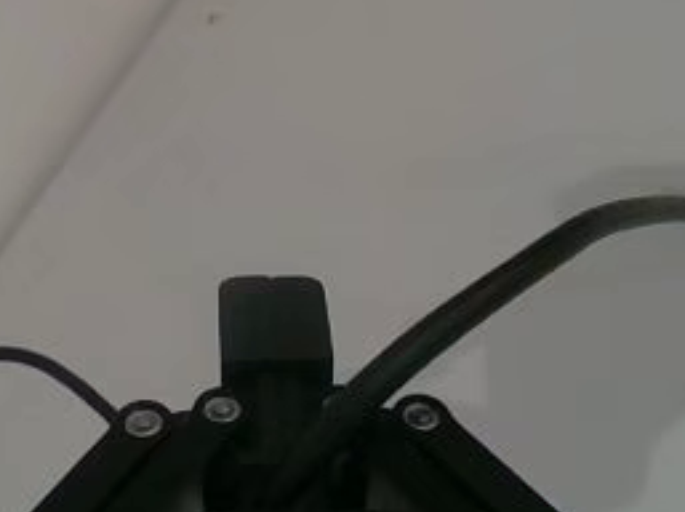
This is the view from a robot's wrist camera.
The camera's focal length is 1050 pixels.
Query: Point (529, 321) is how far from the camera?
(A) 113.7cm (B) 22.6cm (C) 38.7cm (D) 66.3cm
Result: C
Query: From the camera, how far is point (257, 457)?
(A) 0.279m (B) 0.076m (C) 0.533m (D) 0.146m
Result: D
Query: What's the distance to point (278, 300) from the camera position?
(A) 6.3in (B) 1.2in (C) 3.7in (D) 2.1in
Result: A
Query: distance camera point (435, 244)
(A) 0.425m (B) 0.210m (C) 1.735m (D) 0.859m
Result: A
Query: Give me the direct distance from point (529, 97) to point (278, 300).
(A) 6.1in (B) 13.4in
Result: B
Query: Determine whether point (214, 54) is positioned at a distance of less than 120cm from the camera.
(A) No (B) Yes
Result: B
